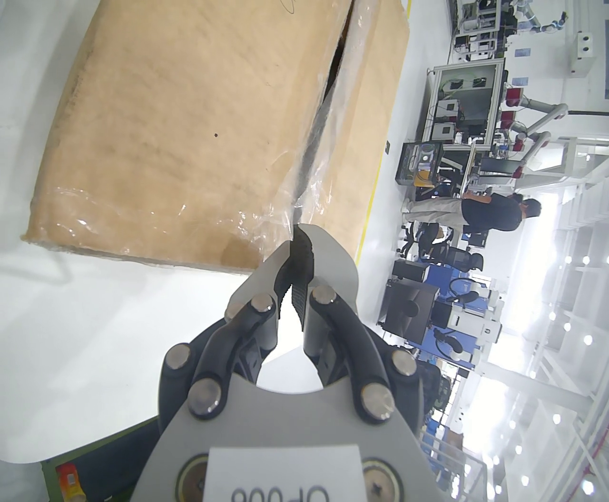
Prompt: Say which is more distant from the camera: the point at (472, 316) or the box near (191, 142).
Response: point at (472, 316)

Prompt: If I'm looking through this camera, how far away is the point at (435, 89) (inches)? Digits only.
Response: 114.9

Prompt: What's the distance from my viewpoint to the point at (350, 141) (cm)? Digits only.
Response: 20.9

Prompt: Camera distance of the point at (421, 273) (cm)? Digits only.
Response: 340.8

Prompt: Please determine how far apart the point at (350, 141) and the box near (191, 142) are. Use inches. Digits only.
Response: 6.0

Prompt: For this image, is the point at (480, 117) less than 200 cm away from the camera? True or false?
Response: false

